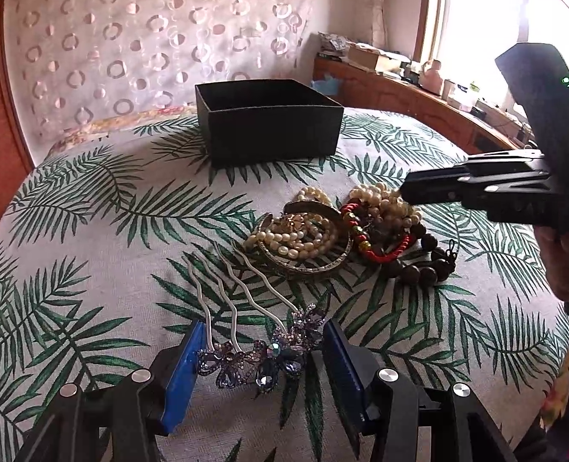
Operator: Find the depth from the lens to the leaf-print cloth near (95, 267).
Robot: Its depth is about 13.9cm.
